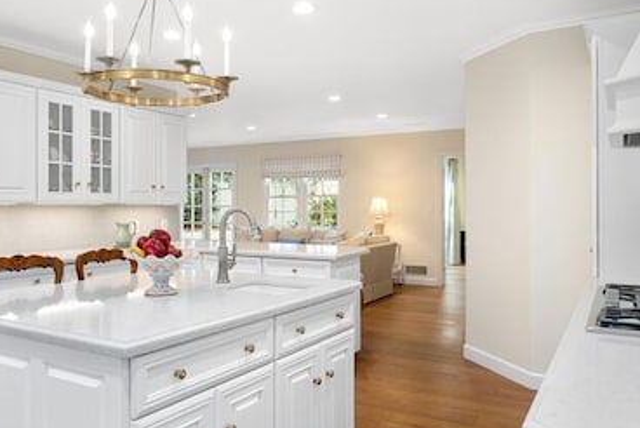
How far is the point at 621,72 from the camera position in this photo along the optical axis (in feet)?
5.62

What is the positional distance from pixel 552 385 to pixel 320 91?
5320 millimetres

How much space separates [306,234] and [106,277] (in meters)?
6.66

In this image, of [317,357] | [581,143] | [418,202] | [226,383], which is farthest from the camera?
[418,202]

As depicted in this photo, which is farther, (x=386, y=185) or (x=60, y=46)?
(x=386, y=185)

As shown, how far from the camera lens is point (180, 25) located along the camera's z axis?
377 cm

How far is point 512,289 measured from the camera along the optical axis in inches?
159

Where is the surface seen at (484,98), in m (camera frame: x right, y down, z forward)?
(1.31, -0.93, 4.32)

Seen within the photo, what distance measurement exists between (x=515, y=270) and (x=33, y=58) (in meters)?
4.17

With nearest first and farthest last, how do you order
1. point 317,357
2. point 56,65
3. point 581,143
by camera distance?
point 317,357 → point 581,143 → point 56,65

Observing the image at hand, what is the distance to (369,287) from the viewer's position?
23.6 ft

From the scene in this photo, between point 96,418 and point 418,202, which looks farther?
point 418,202

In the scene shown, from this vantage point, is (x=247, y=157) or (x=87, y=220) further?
(x=247, y=157)

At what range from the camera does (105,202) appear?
14.9ft

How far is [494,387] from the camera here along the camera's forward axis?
3915mm

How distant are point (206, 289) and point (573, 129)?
280cm

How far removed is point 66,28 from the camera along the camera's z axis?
3789 mm

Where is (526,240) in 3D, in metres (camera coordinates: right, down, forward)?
(1.48, 0.19, 3.93)

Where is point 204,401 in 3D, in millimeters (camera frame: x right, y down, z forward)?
(-379, 608, 1721)

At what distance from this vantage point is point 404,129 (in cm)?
914

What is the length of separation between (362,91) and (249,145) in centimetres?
486

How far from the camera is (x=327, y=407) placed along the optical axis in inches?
95.2

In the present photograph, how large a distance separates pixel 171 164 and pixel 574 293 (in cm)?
369
